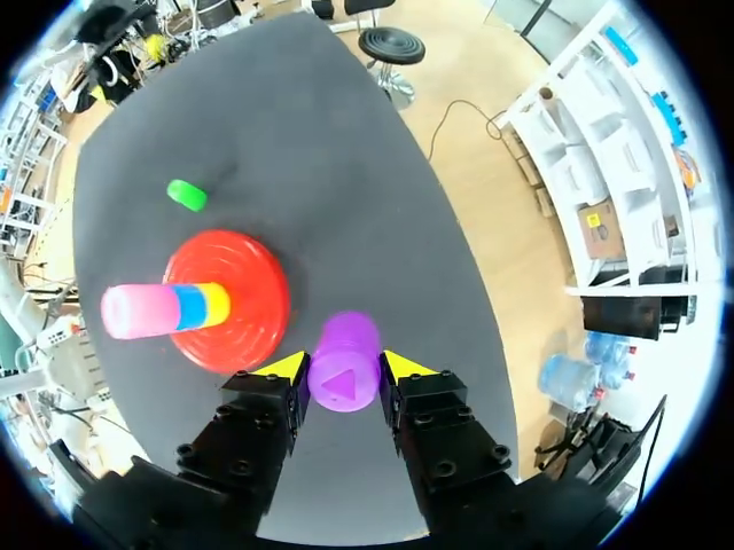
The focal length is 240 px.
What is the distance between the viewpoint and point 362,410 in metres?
0.267

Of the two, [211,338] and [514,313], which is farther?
[514,313]

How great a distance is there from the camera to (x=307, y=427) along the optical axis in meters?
0.263

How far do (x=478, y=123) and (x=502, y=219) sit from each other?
1.958 feet

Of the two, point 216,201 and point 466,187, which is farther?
point 466,187

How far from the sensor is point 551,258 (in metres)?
1.061

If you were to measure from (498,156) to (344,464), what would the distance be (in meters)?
1.475

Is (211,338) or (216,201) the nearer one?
(211,338)

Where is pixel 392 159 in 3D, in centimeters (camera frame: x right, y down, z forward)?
(5.1, -13.7, 28.5)

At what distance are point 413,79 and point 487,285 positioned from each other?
1.248 meters

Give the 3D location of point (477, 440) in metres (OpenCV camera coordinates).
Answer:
(0.037, 0.052, 0.051)

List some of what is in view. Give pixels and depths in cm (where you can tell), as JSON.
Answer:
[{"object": "purple cylinder", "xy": [345, 361], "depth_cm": 8.2}, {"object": "pink cylinder", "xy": [133, 311]}, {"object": "green cylinder", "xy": [186, 195], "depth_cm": 22.7}]

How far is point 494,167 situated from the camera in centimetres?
107.5

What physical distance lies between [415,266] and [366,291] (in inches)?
2.57

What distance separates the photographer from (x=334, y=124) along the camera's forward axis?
0.285 meters

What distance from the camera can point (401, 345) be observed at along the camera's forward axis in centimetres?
27.4

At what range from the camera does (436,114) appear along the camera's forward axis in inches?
42.68

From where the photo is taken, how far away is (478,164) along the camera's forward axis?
1.073 metres
